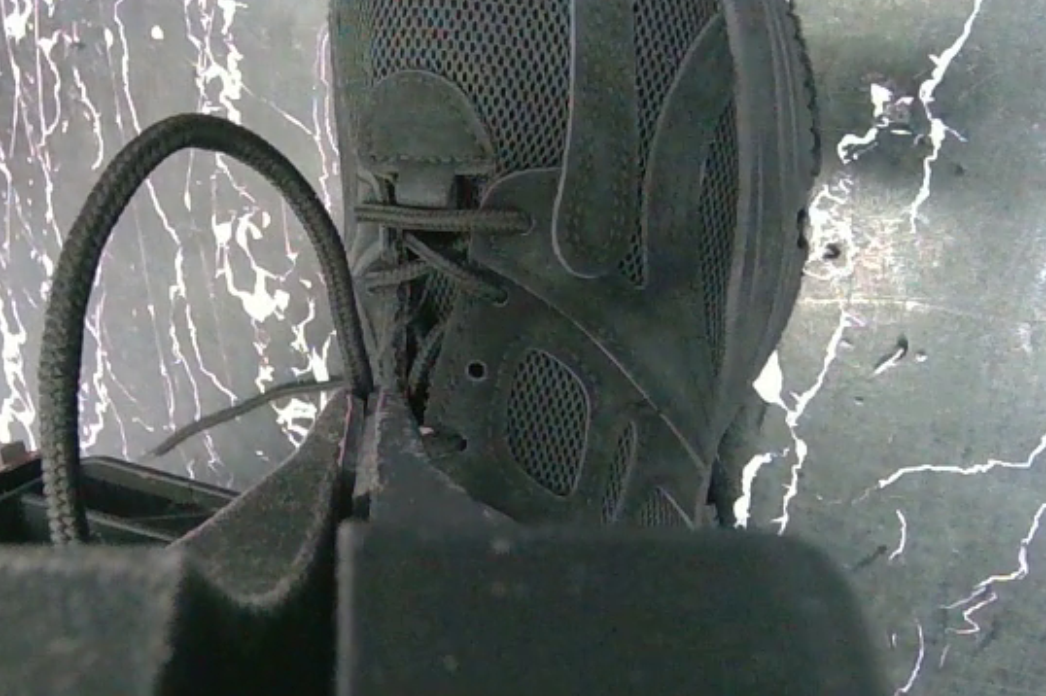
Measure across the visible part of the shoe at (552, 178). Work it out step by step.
True span: about 10.7 cm
Opposite edges: (345, 178), (813, 178)
Span in the image = 813 - 345 = 468 px
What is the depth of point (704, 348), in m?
0.184
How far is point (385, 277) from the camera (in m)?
0.177
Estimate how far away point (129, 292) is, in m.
0.365
